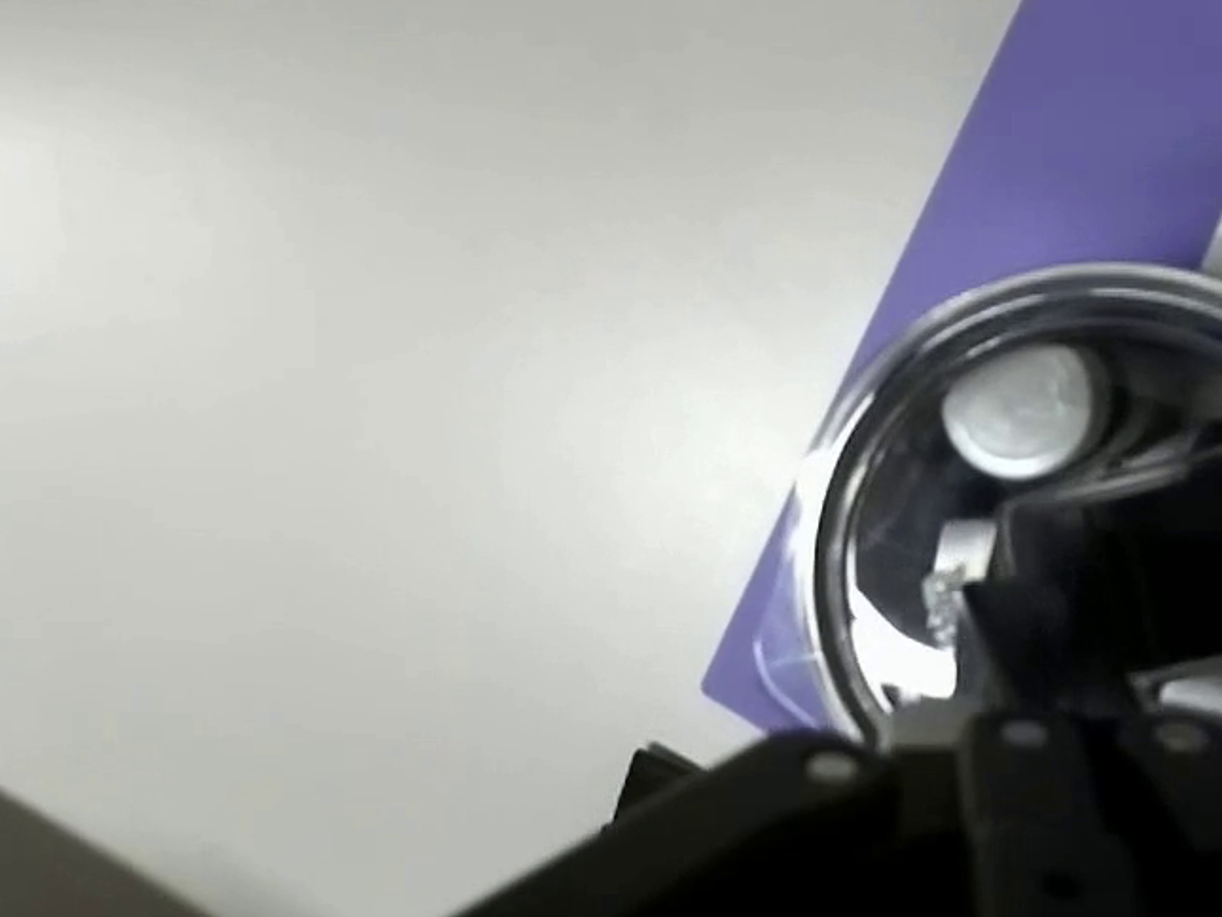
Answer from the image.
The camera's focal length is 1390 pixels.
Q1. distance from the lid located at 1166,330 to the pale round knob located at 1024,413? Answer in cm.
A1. 2.1 centimeters.

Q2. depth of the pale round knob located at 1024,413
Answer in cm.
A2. 18.5 centimeters.

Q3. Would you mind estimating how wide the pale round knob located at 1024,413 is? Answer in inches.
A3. 0.9 inches.

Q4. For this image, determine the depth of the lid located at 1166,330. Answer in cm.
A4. 17.6 centimeters.

